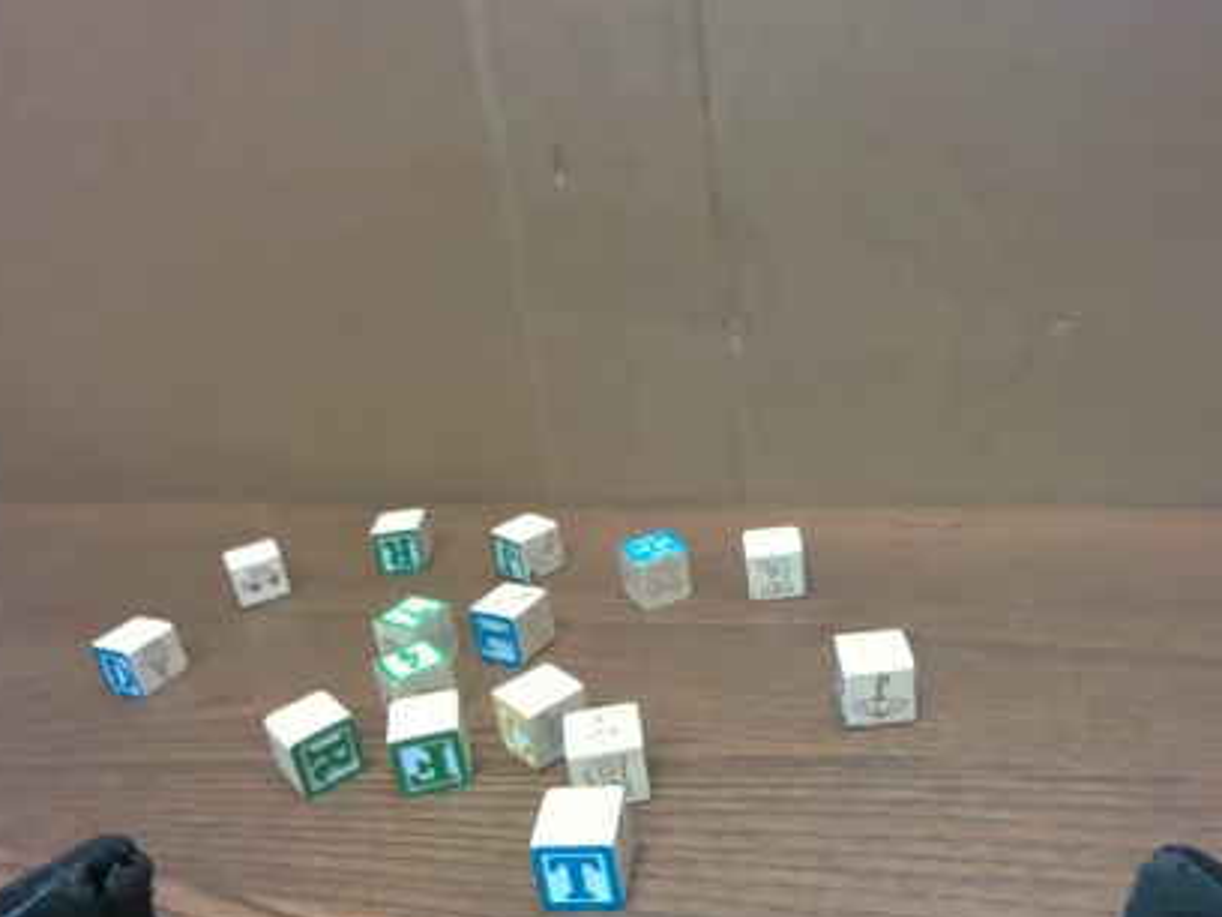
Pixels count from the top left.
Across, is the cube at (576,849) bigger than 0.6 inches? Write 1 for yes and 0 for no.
1
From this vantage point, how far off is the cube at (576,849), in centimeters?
33.1 centimeters
